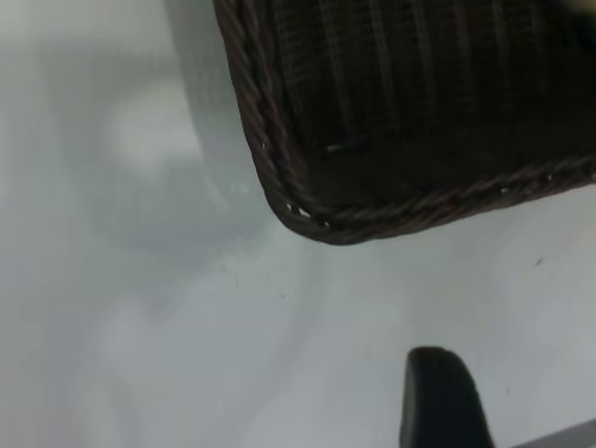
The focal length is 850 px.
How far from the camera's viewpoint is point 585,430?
1.705ft

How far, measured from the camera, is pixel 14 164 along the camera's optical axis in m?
0.427

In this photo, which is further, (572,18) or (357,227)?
(572,18)

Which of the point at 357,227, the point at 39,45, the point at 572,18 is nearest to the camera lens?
the point at 357,227

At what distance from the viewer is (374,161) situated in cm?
42.8

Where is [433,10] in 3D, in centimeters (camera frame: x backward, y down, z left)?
(-45.1, -11.2, -7.0)

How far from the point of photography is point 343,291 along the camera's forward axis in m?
0.476

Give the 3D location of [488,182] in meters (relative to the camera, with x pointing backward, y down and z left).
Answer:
(-0.371, -0.018, -0.082)

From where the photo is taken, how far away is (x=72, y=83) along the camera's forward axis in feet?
1.406

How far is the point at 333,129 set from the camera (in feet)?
1.470

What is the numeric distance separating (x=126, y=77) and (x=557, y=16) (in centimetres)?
23.0

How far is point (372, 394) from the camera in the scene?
487 millimetres

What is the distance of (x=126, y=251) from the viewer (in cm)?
44.5

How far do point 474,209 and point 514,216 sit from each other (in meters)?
0.134

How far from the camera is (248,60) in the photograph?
344 mm

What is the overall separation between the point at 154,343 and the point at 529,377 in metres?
0.220

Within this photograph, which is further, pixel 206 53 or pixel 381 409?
pixel 381 409

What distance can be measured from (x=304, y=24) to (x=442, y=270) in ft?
0.522

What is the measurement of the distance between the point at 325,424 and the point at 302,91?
0.186 meters

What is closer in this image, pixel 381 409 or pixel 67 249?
pixel 67 249

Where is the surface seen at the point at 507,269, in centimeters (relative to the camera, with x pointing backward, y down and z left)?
(-49.7, 2.6, -12.0)

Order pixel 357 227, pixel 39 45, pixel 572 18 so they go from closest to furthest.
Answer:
pixel 357 227 < pixel 39 45 < pixel 572 18

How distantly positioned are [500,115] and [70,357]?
25.9cm
